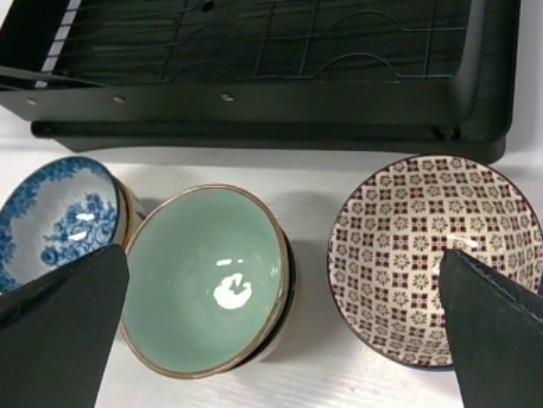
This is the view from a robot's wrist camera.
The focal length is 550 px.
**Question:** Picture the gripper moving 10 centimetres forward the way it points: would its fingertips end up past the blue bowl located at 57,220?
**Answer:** no

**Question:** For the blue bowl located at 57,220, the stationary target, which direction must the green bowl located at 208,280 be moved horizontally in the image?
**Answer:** left

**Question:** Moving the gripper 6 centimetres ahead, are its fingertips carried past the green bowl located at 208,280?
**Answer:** no

